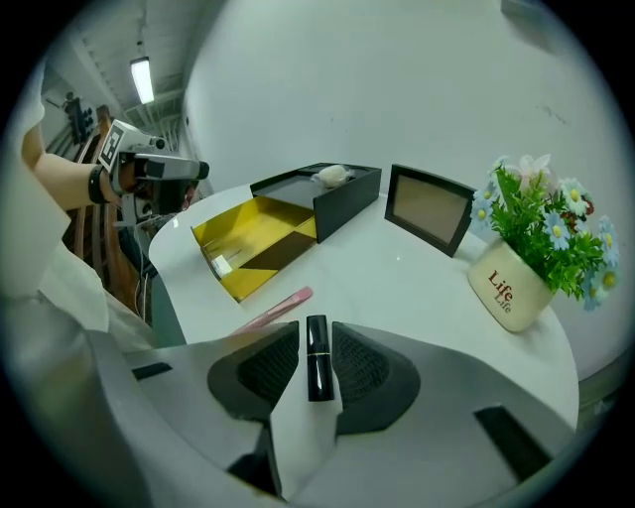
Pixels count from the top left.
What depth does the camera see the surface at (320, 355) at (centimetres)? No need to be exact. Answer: 13 cm
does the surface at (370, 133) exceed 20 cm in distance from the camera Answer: Yes
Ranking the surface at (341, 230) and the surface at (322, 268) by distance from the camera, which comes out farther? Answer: The surface at (341, 230)
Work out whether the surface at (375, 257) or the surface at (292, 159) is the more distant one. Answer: The surface at (292, 159)
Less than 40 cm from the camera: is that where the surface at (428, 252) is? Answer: Yes
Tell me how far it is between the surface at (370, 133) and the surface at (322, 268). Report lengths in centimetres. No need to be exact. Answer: 41 cm
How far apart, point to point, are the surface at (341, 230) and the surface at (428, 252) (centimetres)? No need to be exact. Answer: 16 cm
